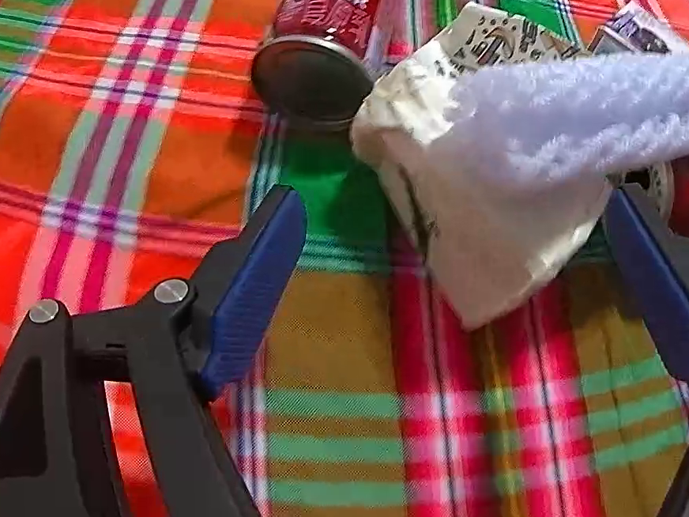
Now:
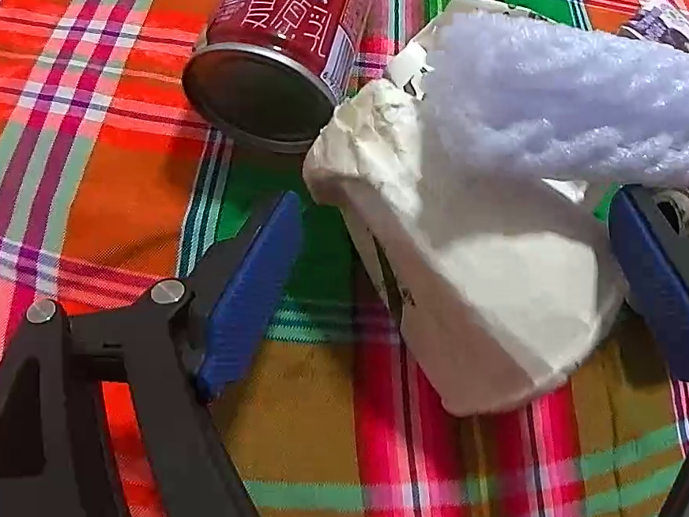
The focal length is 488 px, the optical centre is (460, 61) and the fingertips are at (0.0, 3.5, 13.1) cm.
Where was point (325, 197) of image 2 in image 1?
[367, 151]
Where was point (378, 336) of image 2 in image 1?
[409, 269]
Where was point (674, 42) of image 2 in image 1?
[645, 40]
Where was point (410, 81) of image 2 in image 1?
[432, 60]
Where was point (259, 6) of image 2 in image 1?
[313, 10]
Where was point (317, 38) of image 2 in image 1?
[359, 33]
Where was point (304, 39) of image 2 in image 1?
[349, 33]
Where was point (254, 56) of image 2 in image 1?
[312, 46]
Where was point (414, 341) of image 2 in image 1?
[438, 269]
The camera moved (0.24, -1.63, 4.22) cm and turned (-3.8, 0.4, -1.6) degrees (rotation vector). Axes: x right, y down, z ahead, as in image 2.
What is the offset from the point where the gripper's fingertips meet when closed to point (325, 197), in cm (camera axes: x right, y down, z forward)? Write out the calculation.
In image 1: (367, 151)
Lens distortion: small
Corrected for the turn = (367, 151) rotated by (3.8, -0.4, 1.6) degrees = (362, 115)
Disparity in y = 115 - 197 = -82 px
Pixels from centre = 115 - 61 = 54 px
Depth = (focal length * move down - pixels from centre * move ahead) / disparity = (488 * (-1.63) - 54 * 4.22) / (-82) = (-795.44 - 227.88) / (-82) = -1023.32 / (-82) = 12.5 cm
Right of the camera ~ -3.6 cm
Down from the camera ~ 3.6 cm
From the fingertips = (right, down, depth) - fingertips = (-3.6, 3.6, 12.5) - (0.0, 3.5, 13.1) = (-3.6, 0.1, -0.6) cm
Between the fingers? maybe
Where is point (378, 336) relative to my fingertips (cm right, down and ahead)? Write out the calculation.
In image 1: (409, 269)
Lens distortion: too large to triangulate
Depth ~ 12.0 cm
Right of the camera ~ -2.3 cm
Down from the camera ~ 7.7 cm
From the fingertips = (right, down, depth) - fingertips = (-2.3, 7.7, 12.0) - (0.0, 3.5, 13.1) = (-2.3, 4.2, -1.1) cm
Between the fingers? no
